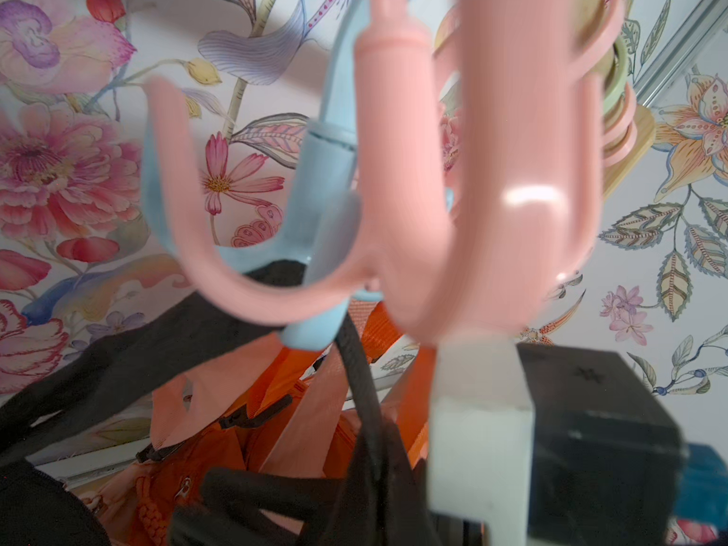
**Question:** How far is the spot at (333, 526) to the spot at (156, 23), in inches? No need to be exact.
**Answer:** Approximately 11 inches

**Question:** Compute the depth difference, the spot at (632, 280) minus the spot at (333, 526). Give it in inches. No need to be exact.
**Answer:** Approximately 18 inches

**Question:** Camera distance of the spot at (76, 291), in inches? No need to be exact.
**Answer:** Approximately 12 inches

**Question:** Checking: how far is the spot at (584, 282) from my camera right now, in inches? No need to be exact.
**Answer:** Approximately 23 inches

**Question:** I want the one farther from the camera, the spot at (694, 85) or the spot at (156, 23).
**Answer:** The spot at (694, 85)

